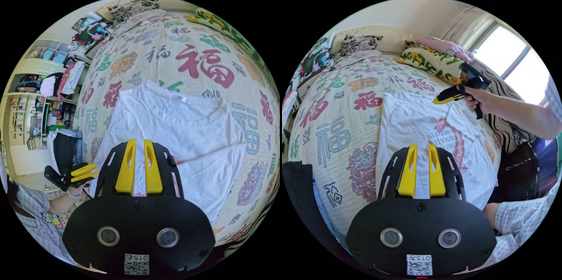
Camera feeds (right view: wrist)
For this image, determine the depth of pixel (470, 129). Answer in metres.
0.457 m from the camera.
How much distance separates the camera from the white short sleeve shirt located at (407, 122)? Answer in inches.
Looks like 11.4 in.
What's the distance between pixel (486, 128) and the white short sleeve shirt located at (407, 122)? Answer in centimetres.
Approximately 79.9 cm.
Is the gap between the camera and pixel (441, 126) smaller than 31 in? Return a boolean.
true
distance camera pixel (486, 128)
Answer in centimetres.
Estimated at 67.4 cm.
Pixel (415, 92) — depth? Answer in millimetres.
Roughly 405 mm.
